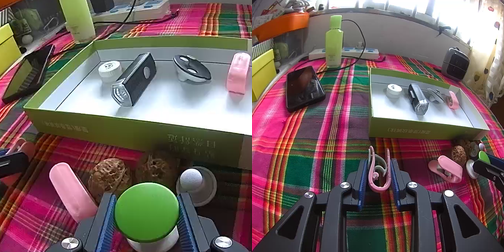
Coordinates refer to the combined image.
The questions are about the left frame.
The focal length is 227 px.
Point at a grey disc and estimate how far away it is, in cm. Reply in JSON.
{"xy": [191, 69], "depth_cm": 21.4}
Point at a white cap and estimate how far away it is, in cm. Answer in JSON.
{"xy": [109, 69], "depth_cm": 24.9}
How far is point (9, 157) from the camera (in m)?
0.171
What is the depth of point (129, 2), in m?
0.578
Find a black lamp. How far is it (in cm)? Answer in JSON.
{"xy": [135, 80], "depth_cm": 21.7}
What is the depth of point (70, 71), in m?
0.259
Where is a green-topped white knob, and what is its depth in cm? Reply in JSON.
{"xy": [147, 213], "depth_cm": 10.5}
